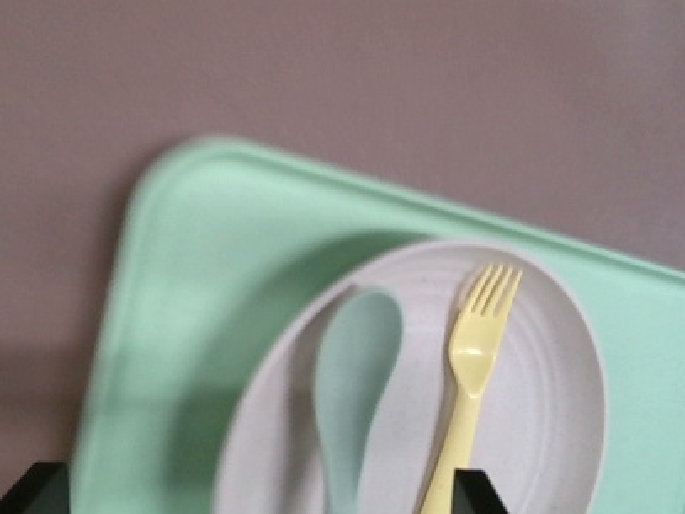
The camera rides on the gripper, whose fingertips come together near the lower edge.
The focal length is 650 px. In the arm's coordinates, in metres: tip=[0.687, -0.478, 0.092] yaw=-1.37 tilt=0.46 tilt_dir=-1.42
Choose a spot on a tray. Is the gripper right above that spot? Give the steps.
Tray: at (241, 230)
Where the gripper would land: (170, 405)
Error right in the picture ≈ 0.029 m
Error up in the picture ≈ 0.063 m
Picture right, in the arm's axes = (cos(yaw), sin(yaw)) = (cos(-1.37), sin(-1.37)) = (0.199, -0.980)
Picture up, in the arm's axes = (-sin(yaw), cos(yaw)) = (0.980, 0.199)
Move = error right × picture right + error up × picture up = 0.029 × (0.199, -0.980) + 0.063 × (0.980, 0.199) = (0.068, -0.016) m
New position = tip + move = (0.687, -0.478) + (0.068, -0.016) = (0.755, -0.494) m
Length of the move = √(0.068² + (-0.016)²) = 0.070 m
Lined up (within 0.02 m)? 0.070 ≥ 0.02, so no
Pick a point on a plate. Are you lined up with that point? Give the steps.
Plate: at (541, 432)
Where the gripper would land: (170, 405)
Error right in the picture ≈ 0.180 m
Error up in the picture ≈ -0.042 m
Picture right, in the arm's axes = (cos(yaw), sin(yaw)) = (cos(-1.37), sin(-1.37)) = (0.199, -0.980)
Picture up, in the arm's axes = (-sin(yaw), cos(yaw)) = (0.980, 0.199)
Move = error right × picture right + error up × picture up = 0.180 × (0.199, -0.980) + (-0.042) × (0.980, 0.199) = (-0.005, -0.185) m
New position = tip + move = (0.687, -0.478) + (-0.005, -0.185) = (0.682, -0.663) m
Length of the move = √((-0.005)² + (-0.185)²) = 0.185 m
Lined up (within 0.02 m)? 0.185 ≥ 0.02, so no
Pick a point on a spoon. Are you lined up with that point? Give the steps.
Spoon: at (361, 339)
Where the gripper would land: (170, 405)
Error right in the picture ≈ 0.070 m
Error up in the picture ≈ 0.020 m
Picture right, in the arm's axes = (cos(yaw), sin(yaw)) = (cos(-1.37), sin(-1.37)) = (0.199, -0.980)
Picture up, in the arm's axes = (-sin(yaw), cos(yaw)) = (0.980, 0.199)
Move = error right × picture right + error up × picture up = 0.070 × (0.199, -0.980) + 0.020 × (0.980, 0.199) = (0.034, -0.065) m
New position = tip + move = (0.687, -0.478) + (0.034, -0.065) = (0.721, -0.543) m
Length of the move = √(0.034² + (-0.065)²) = 0.073 m
Lined up (within 0.02 m)? 0.073 ≥ 0.02, so no
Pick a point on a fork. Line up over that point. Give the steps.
Fork: at (477, 331)
Where the gripper would land: (170, 405)
Error right in the picture ≈ 0.136 m
Error up in the picture ≈ 0.014 m
Picture right, in the arm's axes = (cos(yaw), sin(yaw)) = (cos(-1.37), sin(-1.37)) = (0.199, -0.980)
Picture up, in the arm's axes = (-sin(yaw), cos(yaw)) = (0.980, 0.199)
Move = error right × picture right + error up × picture up = 0.136 × (0.199, -0.980) + 0.014 × (0.980, 0.199) = (0.041, -0.130) m
New position = tip + move = (0.687, -0.478) + (0.041, -0.130) = (0.728, -0.608) m
Length of the move = √(0.041² + (-0.130)²) = 0.136 m
Lined up to begin with (within 0.02 m)? 0.136 ≥ 0.02, so no
